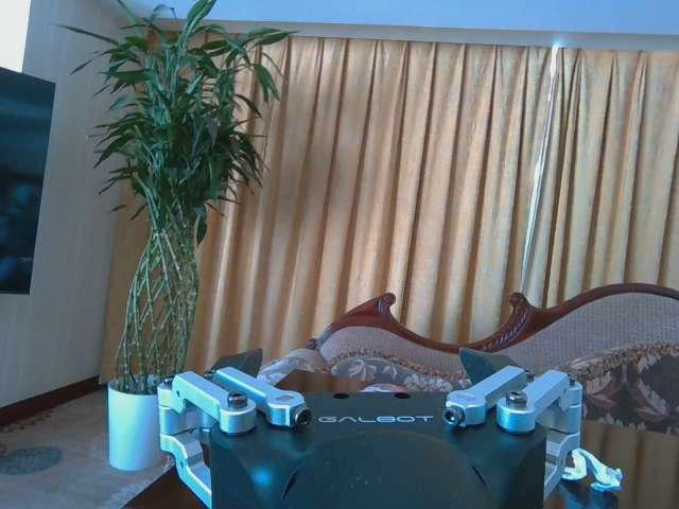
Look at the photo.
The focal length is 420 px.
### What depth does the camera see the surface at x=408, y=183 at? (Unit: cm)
238.0 centimetres.

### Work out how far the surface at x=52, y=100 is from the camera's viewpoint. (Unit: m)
1.822 metres.

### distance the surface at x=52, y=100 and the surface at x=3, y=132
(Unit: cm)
24.2 centimetres.

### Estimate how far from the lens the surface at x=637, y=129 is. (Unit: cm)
223.4 centimetres.

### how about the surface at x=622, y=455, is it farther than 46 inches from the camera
No.

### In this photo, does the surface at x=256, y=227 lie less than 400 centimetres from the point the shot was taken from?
Yes.

